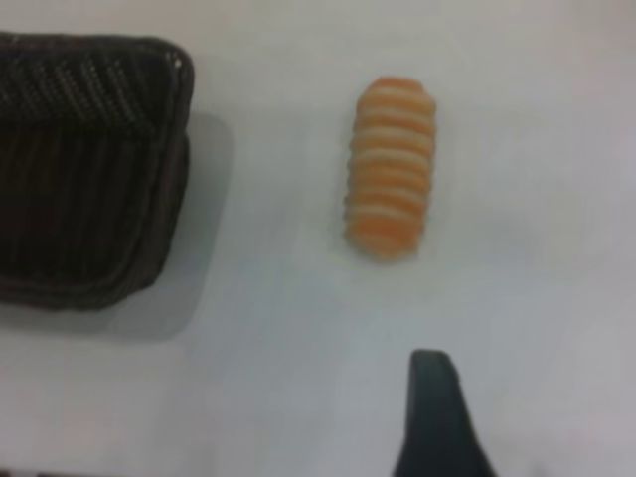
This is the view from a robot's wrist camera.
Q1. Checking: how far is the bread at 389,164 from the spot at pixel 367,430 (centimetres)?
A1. 18.4 centimetres

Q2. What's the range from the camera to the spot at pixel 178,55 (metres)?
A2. 0.420 metres

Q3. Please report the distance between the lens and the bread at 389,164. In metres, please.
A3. 0.428 metres

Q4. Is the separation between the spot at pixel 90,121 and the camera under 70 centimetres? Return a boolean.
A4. true

